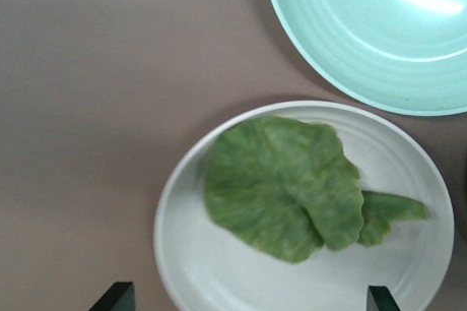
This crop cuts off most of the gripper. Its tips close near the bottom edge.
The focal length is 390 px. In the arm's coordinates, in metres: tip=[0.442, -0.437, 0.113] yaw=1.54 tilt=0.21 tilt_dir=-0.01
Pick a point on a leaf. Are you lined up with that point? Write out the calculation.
Leaf: pixel (280, 187)
Where the gripper would land: (259, 203)
Error right in the image ≈ 0.014 m
Error up in the image ≈ 0.012 m
Image right, in the arm's axes = (cos(yaw), sin(yaw)) = (cos(1.54), sin(1.54)) = (0.031, 1.000)
Image up, in the arm's axes = (-sin(yaw), cos(yaw)) = (-1.000, 0.031)
Move = error right × image right + error up × image up = 0.014 × (0.031, 1.000) + 0.012 × (-1.000, 0.031) = (-0.012, 0.014) m
New position = tip + move = (0.442, -0.437) + (-0.012, 0.014) = (0.430, -0.423) m
Distance to move = √((-0.012)² + 0.014²) = 0.018 m
Lined up (within 0.02 m)? 0.018 < 0.02, so yes
